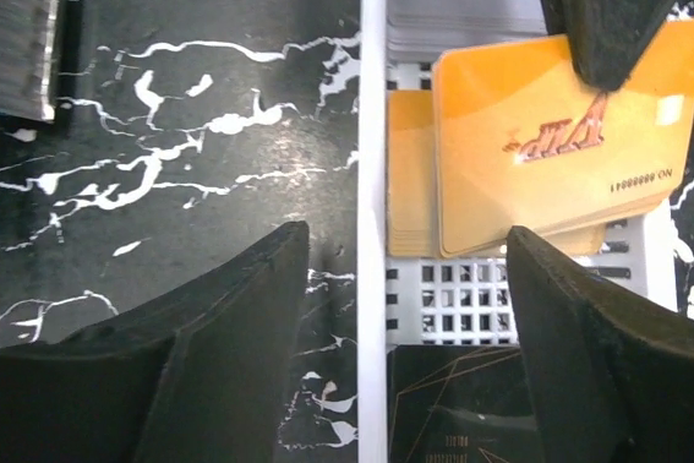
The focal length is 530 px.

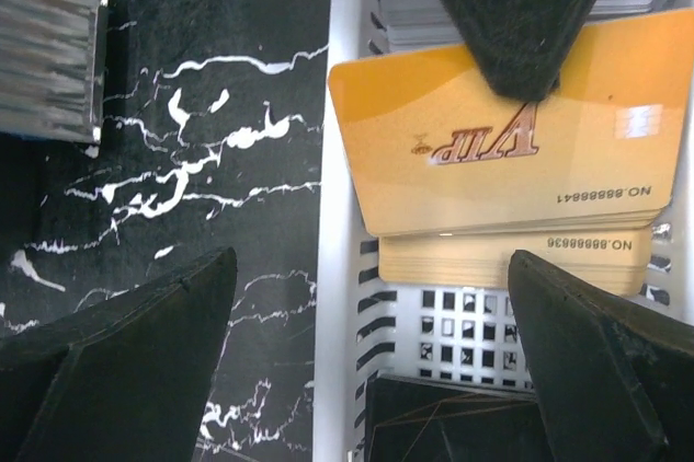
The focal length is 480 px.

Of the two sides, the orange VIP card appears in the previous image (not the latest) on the right.
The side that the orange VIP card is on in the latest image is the right.
